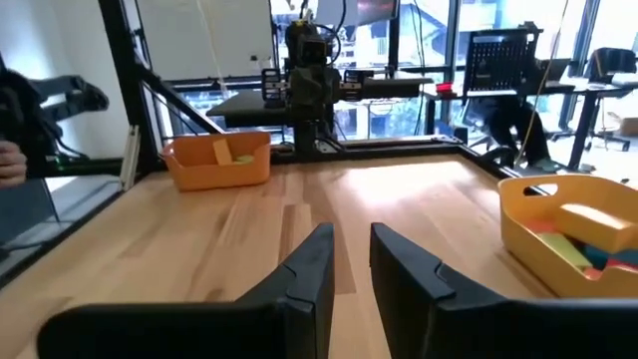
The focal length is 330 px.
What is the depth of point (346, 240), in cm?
43.7
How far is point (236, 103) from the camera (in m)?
1.219
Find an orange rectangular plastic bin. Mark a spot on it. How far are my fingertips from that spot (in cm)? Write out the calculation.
Where the fingertips would meet: pixel (356, 235), depth ≈ 10.9 cm
Orange rectangular plastic bin: pixel (197, 174), depth ≈ 59.8 cm
Forward = object depth - fingertip depth = 59.8 - 10.9 = 48.9 cm
Right of the fingertips ≈ -24.6 cm
Down from the fingertips ≈ -3.0 cm
Total distance = √(forward² + right² + down²) = √(48.9² + (-24.6)² + (-3.0)²) = 54.8 cm
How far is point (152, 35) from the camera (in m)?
2.898
